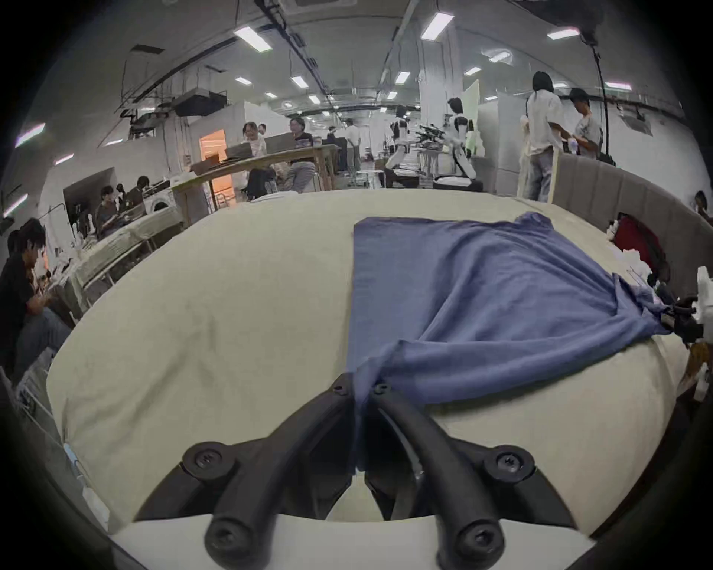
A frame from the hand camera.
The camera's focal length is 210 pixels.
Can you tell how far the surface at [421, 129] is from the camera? The camera is 228.4 cm from the surface at [421, 129].
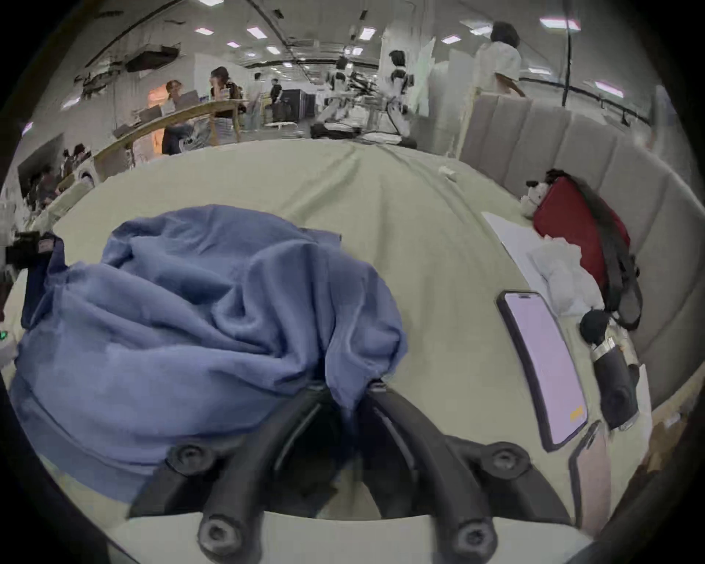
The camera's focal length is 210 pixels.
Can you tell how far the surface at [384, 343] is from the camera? The camera is 10.6 cm from the surface at [384, 343].
